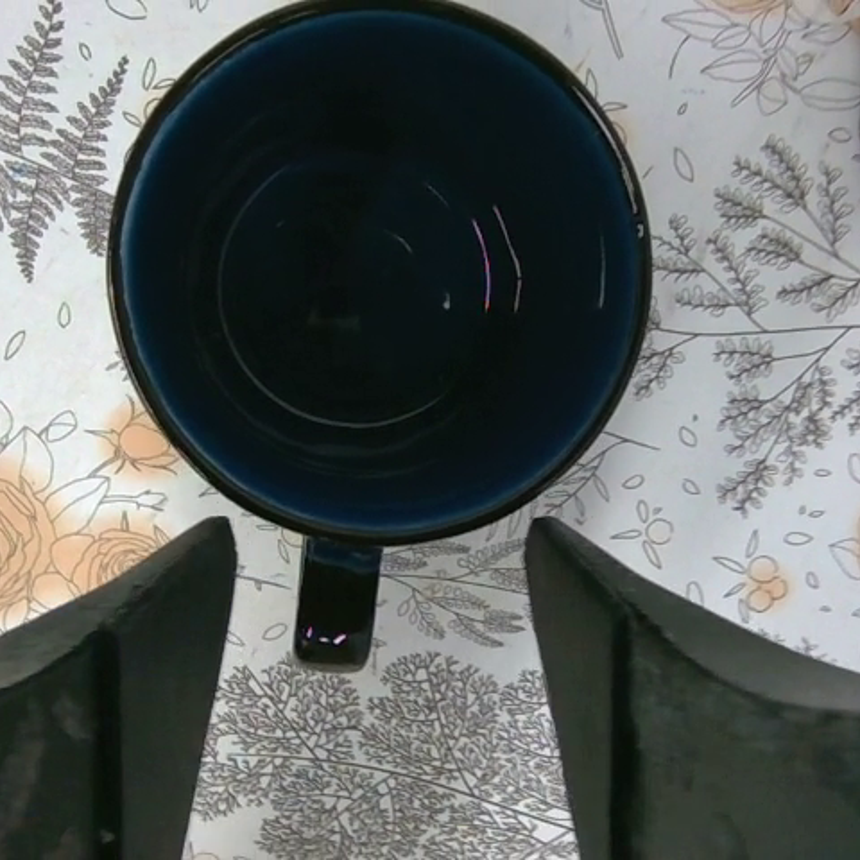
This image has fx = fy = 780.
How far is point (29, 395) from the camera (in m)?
0.20
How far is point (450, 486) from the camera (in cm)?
14.4
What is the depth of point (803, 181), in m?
0.22
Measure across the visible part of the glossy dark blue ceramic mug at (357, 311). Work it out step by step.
Physical span ~ 8.6 cm
Opposite edges: (163, 429), (623, 152)
Span in the image = sqrt((623 - 163)**2 + (429 - 152)**2) = 537 px
